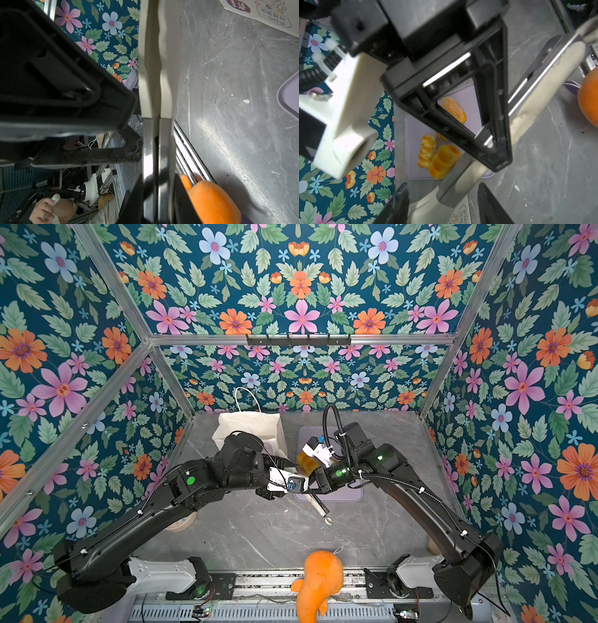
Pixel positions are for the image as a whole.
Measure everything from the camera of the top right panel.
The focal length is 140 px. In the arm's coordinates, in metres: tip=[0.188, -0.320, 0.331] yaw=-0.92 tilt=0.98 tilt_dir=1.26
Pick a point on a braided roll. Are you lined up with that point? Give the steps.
Braided roll: pixel (428, 151)
Spot straight below the gripper: (446, 190)
Gap right in the picture ≈ -0.291 m
Gap up in the picture ≈ 0.036 m
Picture right, in the arm's axes = (cos(yaw), sin(yaw)) = (cos(-0.92), sin(-0.92)) = (0.606, -0.796)
Picture up, in the arm's axes = (-sin(yaw), cos(yaw)) = (0.796, 0.606)
Move = gap right * picture right + gap up * picture up = -0.291 * (0.606, -0.796) + 0.036 * (0.796, 0.606) = (-0.148, 0.253) m
New position = tip + move = (0.188, -0.320) + (-0.148, 0.253) = (0.040, -0.067) m
Length of the move = sqrt((-0.148)^2 + 0.253^2) = 0.293 m
Lined up (within 0.02 m)? 0.293 >= 0.02, so no
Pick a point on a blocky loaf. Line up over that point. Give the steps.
Blocky loaf: pixel (444, 163)
Spot straight below the gripper: (446, 190)
Gap right in the picture ≈ -0.198 m
Gap up in the picture ≈ 0.000 m
Picture right, in the arm's axes = (cos(yaw), sin(yaw)) = (cos(-0.92), sin(-0.92)) = (0.606, -0.796)
Picture up, in the arm's axes = (-sin(yaw), cos(yaw)) = (0.796, 0.606)
Move = gap right * picture right + gap up * picture up = -0.198 * (0.606, -0.796) + 0.000 * (0.796, 0.606) = (-0.120, 0.158) m
New position = tip + move = (0.188, -0.320) + (-0.120, 0.158) = (0.068, -0.162) m
Length of the move = sqrt((-0.120)^2 + 0.158^2) = 0.198 m
Already lined up (within 0.02 m)? 0.198 >= 0.02, so no
